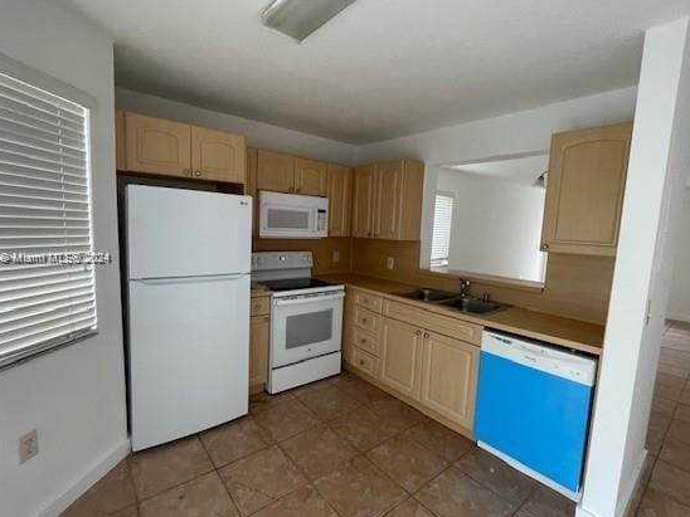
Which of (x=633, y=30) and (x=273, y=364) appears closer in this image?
(x=633, y=30)

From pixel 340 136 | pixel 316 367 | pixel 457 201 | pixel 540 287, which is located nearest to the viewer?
pixel 540 287

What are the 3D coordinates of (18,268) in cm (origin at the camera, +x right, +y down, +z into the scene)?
(-143, 4, 140)

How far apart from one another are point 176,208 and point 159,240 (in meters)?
0.23

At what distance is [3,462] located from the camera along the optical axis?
1.38 metres

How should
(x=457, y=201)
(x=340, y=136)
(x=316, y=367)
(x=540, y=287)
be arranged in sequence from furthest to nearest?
(x=457, y=201), (x=340, y=136), (x=316, y=367), (x=540, y=287)

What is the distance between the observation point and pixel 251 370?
2771 mm

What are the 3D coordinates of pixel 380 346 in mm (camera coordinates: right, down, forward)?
(323, 804, 2996)

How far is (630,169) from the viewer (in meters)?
1.52

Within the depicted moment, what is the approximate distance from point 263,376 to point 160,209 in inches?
64.8

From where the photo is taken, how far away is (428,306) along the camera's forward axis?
259 centimetres

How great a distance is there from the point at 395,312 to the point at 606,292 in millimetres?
1469

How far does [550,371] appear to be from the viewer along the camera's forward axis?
74.7 inches

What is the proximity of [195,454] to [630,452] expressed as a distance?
2.51 metres

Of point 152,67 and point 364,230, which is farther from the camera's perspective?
point 364,230

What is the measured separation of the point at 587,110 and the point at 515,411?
6.86ft

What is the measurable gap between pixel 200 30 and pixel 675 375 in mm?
5394

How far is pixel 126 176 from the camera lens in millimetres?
2435

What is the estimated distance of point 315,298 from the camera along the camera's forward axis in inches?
118

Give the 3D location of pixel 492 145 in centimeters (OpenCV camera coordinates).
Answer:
(127, -97, 285)

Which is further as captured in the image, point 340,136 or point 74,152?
point 340,136

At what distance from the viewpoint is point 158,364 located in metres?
2.07

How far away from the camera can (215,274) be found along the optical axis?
2.24 metres
